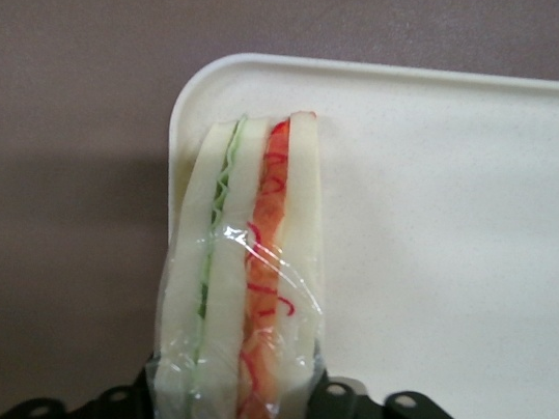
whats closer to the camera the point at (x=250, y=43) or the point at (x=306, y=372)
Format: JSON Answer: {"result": "point at (x=306, y=372)"}
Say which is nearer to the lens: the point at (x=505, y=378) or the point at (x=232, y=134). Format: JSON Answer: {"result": "point at (x=232, y=134)"}
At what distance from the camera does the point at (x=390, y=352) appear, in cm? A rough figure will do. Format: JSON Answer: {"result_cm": 20}
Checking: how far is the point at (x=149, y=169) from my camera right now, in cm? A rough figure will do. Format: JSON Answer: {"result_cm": 19}
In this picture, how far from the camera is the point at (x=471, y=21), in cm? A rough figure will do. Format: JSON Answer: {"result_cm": 17}
